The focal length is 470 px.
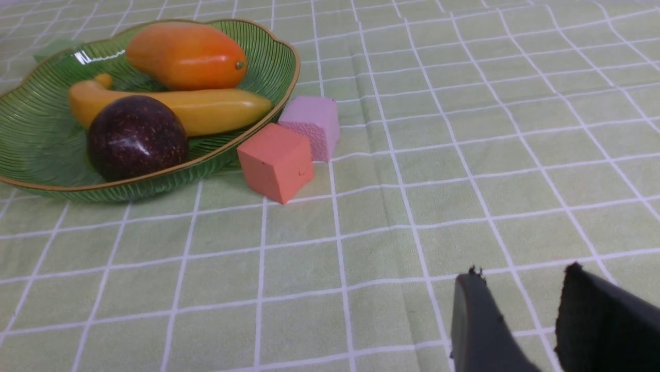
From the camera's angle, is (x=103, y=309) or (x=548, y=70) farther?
(x=548, y=70)

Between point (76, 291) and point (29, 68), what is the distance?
0.337 m

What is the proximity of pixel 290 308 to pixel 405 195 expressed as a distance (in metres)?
0.112

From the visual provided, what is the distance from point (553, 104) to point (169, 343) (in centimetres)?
32.8

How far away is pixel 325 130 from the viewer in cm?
33.4

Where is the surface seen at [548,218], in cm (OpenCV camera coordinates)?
(13.0, 1.5, 29.2)

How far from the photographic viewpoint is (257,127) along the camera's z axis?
12.70 inches

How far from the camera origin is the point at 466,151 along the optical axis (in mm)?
345

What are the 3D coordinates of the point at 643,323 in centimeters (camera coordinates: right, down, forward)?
(5.5, 2.3, 8.4)

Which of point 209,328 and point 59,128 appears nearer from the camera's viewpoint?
point 209,328

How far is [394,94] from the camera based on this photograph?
41.1 cm

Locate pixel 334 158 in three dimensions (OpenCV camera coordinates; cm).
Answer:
(-0.4, -2.7, 35.4)

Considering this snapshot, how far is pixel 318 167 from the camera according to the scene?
34.8 cm

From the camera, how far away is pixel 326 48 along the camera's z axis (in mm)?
484

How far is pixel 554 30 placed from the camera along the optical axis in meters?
0.464

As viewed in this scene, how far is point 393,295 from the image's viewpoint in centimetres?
26.1

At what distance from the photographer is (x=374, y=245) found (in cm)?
28.8

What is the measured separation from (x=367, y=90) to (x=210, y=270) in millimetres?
219

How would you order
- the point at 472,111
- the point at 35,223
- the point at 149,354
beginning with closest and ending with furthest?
the point at 149,354, the point at 35,223, the point at 472,111

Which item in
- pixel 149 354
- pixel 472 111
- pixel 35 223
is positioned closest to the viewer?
pixel 149 354

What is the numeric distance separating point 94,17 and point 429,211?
52.3 centimetres

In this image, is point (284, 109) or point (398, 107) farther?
point (398, 107)

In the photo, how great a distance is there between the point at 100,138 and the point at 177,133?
0.047 meters
